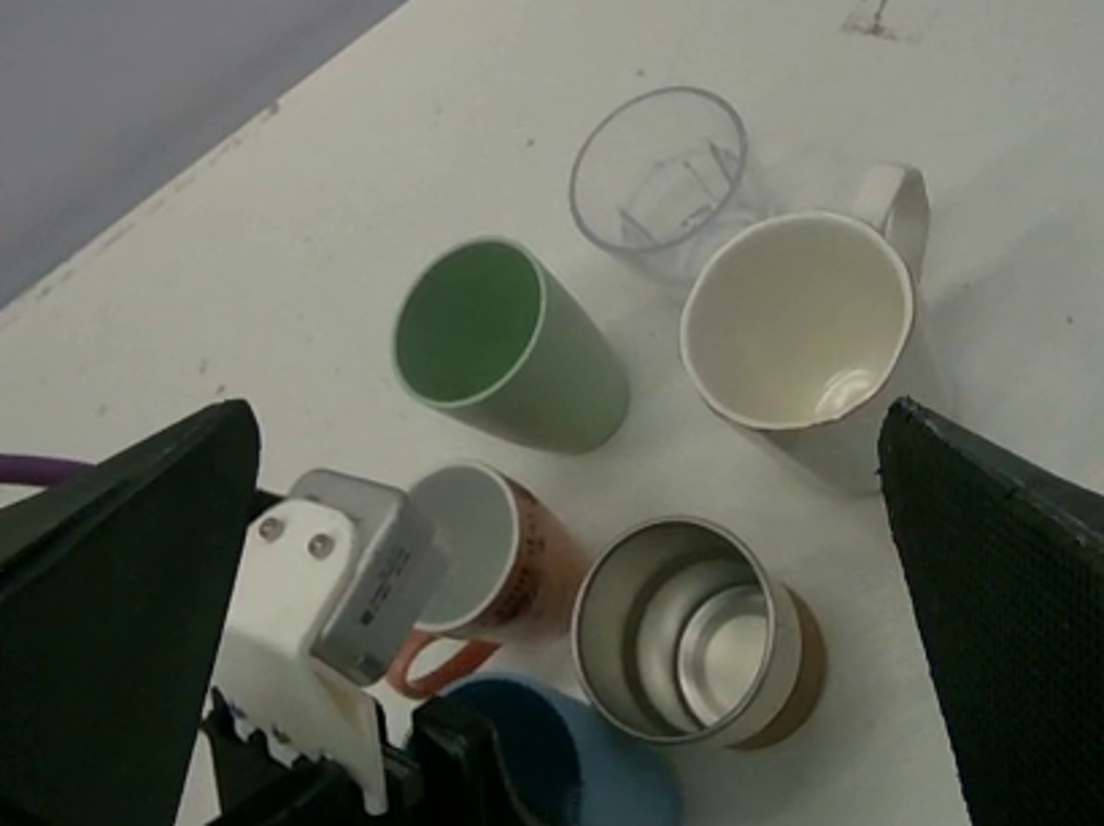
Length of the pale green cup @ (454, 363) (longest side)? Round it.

Roughly 11 cm.

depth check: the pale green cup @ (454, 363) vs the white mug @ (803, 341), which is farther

The pale green cup, by depth.

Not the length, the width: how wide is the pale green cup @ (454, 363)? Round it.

Best guess: 7 cm.

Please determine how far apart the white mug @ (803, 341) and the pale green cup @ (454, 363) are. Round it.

Just about 16 cm.

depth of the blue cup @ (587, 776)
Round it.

Approximately 35 cm.

